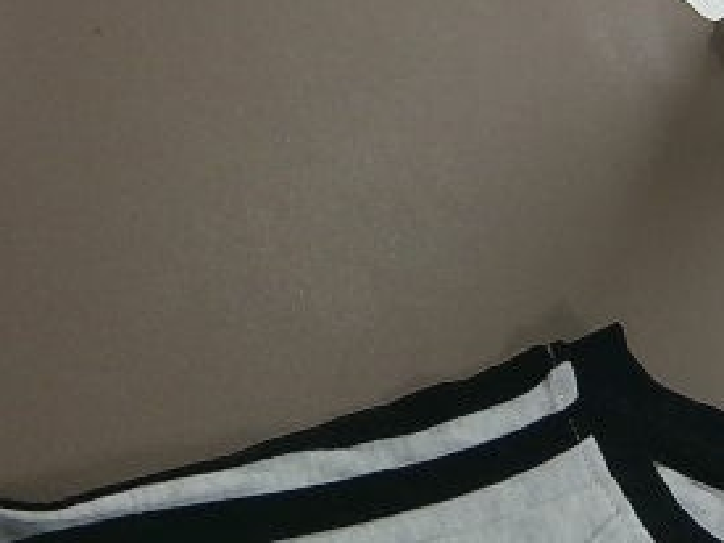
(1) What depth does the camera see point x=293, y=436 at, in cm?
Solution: 33.0 cm
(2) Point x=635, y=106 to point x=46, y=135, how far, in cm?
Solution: 22.5 cm
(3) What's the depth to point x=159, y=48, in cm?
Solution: 36.0 cm
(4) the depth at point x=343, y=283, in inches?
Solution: 14.0 in
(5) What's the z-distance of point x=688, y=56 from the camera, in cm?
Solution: 48.0 cm
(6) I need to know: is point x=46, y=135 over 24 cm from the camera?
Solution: Yes
